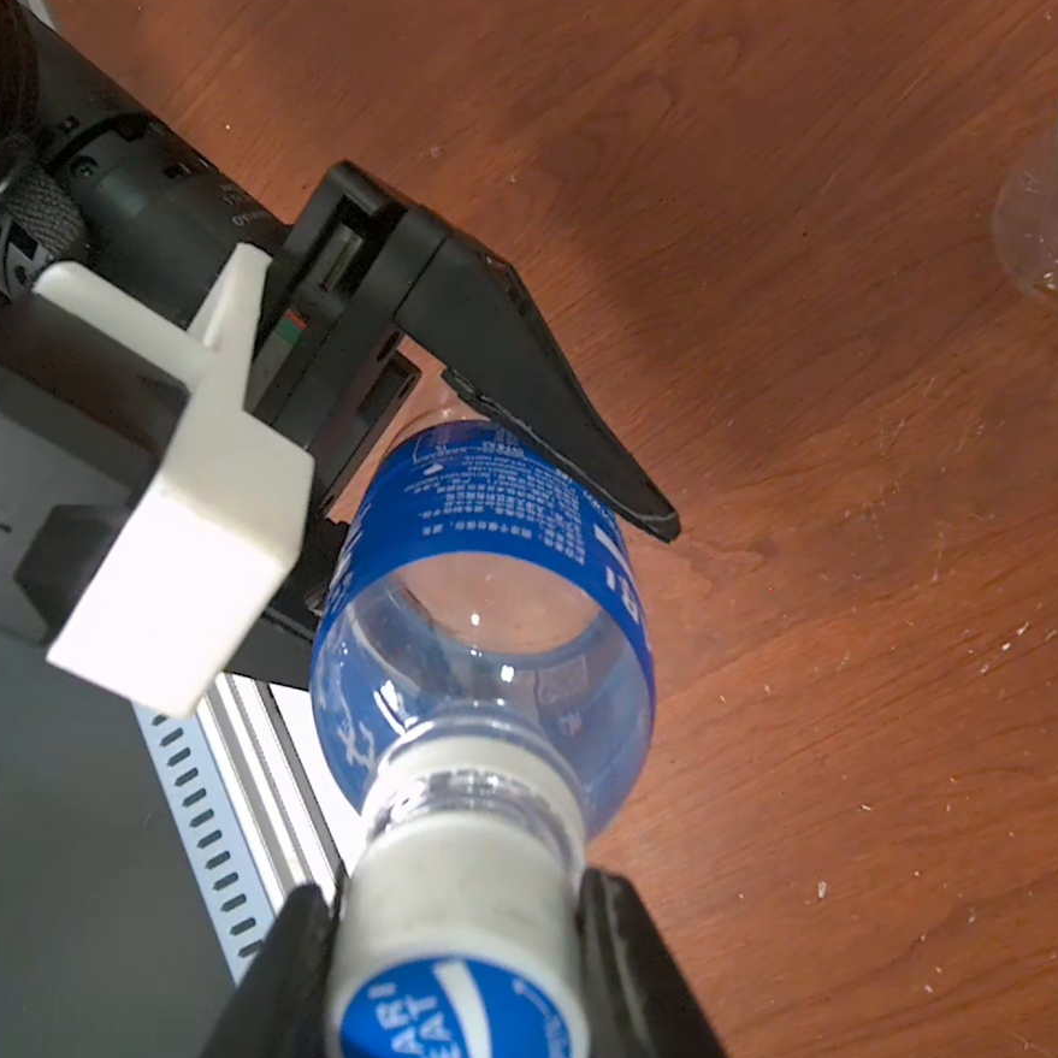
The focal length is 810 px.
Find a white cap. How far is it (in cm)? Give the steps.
Position in the image: (460, 1042)
Opposite edges: (333, 946), (576, 936)
Span in the image = √((576 - 333)² + (946 - 936)²) = 243 px
True span ≈ 2.4 cm
Depth = focal length × true span / span in the image = 810 × 2.4 / 243 = 8.0 cm
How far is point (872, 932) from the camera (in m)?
0.319
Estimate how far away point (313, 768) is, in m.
0.417
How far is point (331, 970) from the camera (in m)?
0.082
